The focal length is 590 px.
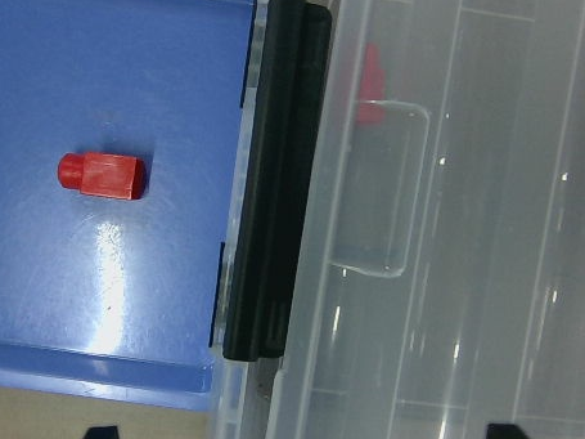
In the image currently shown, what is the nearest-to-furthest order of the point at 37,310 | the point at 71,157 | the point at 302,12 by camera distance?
the point at 302,12 < the point at 71,157 < the point at 37,310

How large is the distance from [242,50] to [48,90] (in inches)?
5.93

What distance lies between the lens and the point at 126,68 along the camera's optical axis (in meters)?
0.446

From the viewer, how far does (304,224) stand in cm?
30.0

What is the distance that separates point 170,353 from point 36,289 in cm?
11.4

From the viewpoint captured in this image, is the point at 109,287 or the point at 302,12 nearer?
the point at 302,12

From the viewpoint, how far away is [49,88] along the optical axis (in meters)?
0.442

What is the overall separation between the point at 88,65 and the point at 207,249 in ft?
0.548

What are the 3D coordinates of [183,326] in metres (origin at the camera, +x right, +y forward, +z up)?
(-0.085, 0.460, -0.083)

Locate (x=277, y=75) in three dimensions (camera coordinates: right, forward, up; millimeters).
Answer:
(-7, 285, 69)

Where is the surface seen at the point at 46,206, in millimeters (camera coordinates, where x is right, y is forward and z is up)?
(-188, 447, 10)

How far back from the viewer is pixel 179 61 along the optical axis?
1.472 feet

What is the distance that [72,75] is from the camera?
443mm

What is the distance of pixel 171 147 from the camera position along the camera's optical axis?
452 millimetres

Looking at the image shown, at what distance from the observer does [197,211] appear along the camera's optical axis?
1.496 feet

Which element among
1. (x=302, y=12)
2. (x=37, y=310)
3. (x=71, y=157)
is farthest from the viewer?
(x=37, y=310)

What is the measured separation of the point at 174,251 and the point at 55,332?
0.364ft

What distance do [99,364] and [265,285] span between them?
8.73 inches

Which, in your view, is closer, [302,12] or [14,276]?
[302,12]

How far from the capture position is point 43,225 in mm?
447

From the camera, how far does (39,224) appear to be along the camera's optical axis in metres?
0.447

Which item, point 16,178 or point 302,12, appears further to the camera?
point 16,178

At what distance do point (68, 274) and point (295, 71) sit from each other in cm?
26.4
